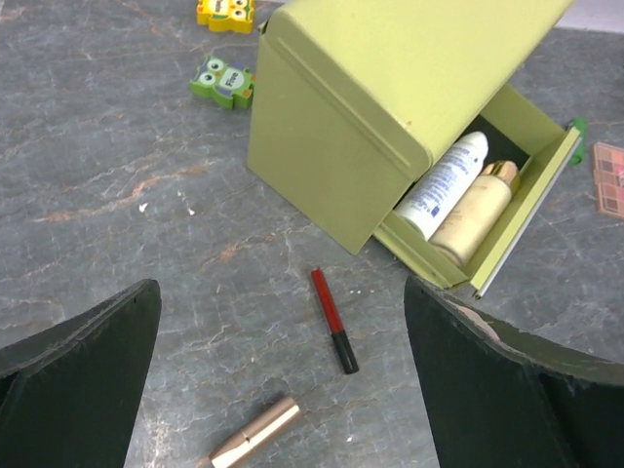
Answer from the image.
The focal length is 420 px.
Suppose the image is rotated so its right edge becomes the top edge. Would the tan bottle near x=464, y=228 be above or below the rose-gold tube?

Above.

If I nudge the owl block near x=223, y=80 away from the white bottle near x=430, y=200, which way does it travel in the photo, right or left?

Left.

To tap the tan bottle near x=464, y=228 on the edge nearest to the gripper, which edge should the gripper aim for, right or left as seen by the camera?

Left.

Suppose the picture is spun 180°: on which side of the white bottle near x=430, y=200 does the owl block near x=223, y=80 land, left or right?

Right.

